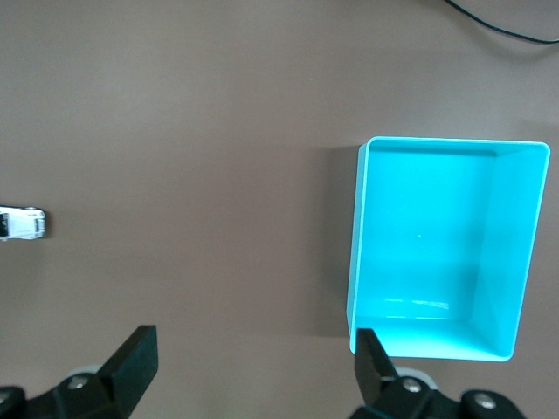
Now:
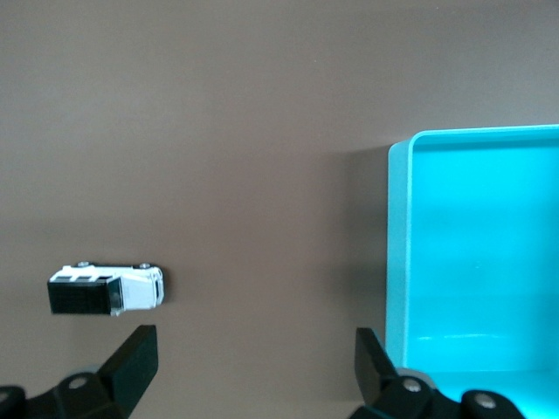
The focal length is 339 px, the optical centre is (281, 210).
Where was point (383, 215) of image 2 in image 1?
[352, 198]
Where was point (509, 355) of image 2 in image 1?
[441, 311]
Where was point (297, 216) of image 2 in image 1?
[288, 195]
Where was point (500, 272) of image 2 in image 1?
[436, 247]
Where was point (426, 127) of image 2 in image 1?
[383, 134]
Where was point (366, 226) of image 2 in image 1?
[339, 206]
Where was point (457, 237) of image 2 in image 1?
[406, 219]
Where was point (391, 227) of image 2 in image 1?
[357, 206]
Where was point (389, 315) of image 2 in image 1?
[352, 272]
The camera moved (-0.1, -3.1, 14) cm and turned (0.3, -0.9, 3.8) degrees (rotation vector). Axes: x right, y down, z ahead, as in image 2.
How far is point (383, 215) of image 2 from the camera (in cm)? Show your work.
Same point in image 1: (352, 198)
Lens distortion: small
Corrected for the turn = (352, 198) rotated by (-0.3, 0.9, -3.8) degrees = (357, 195)
Shift in x = 357 - 383 = -26 px
Pixels from centre = 357 - 281 = 76 px
Depth = (focal length × move right - pixels from centre × move ahead) / shift = (339 × (-0.1) - 76 × 14) / (-26) = (-33.9 - 1064) / (-26) = -1097.9 / (-26) = 42.2 cm
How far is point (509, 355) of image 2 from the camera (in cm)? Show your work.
Same point in image 1: (441, 311)
Lens distortion: small
Corrected for the turn = (441, 311) rotated by (-0.3, 0.9, -3.8) degrees = (454, 303)
Shift in x = 454 - 509 = -55 px
Pixels from centre = 454 - 281 = 173 px
Depth = (focal length × move right - pixels from centre × move ahead) / shift = (339 × (-0.1) - 173 × 14) / (-55) = (-33.9 - 2422) / (-55) = -2455.9 / (-55) = 44.7 cm
